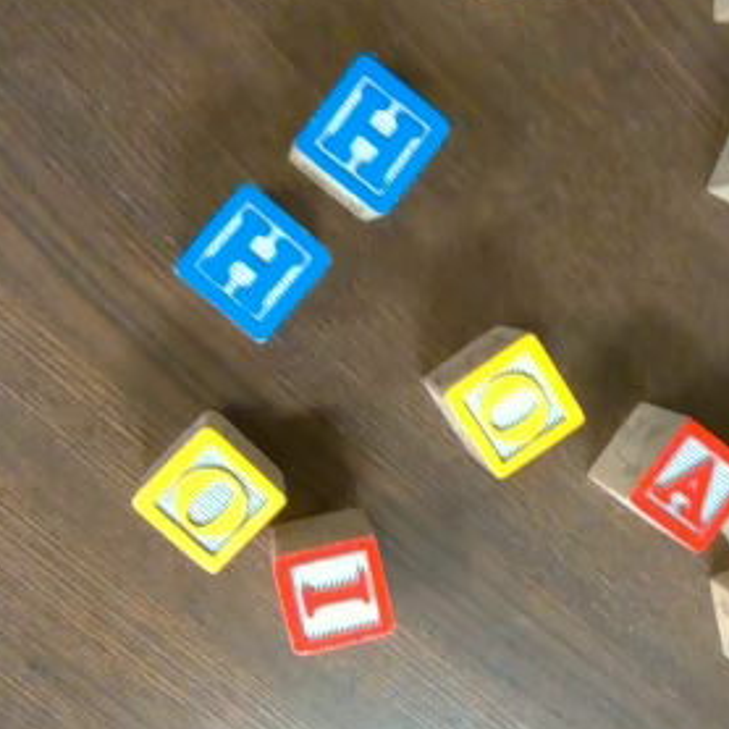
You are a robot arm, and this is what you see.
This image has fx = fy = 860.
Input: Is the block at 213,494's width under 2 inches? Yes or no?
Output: Yes
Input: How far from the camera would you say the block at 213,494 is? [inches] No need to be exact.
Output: 9 inches
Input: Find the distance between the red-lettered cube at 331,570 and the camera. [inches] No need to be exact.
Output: 9 inches
